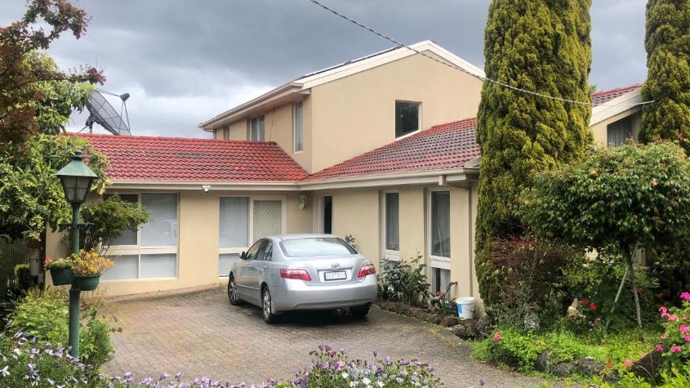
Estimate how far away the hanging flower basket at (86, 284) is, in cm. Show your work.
Opposite edges: (72, 283), (99, 282)
Physical size: about 30.1 cm
Size in the image = sqrt((99 - 72)^2 + (283 - 282)^2) = 27 px
Focal length: about 590 px
Distance = focal length * physical size / size in the image = 590 * 30.1 / 27 = 657.7 cm
